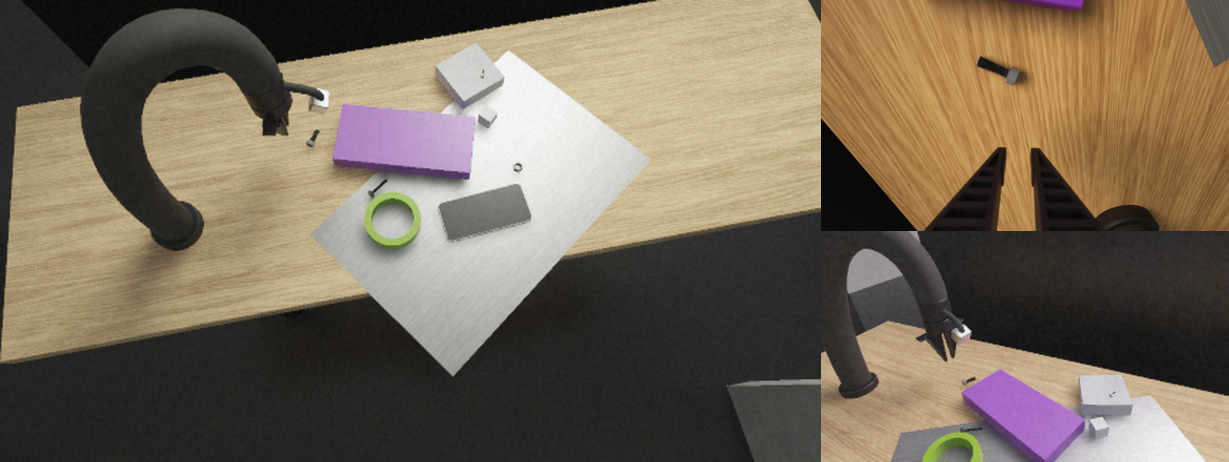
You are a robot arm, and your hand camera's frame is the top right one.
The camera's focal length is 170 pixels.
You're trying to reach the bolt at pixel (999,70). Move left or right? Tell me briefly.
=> To line up with the bolt at pixel (999,70), the gripper must shift left.
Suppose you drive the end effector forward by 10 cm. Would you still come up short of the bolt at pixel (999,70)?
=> no
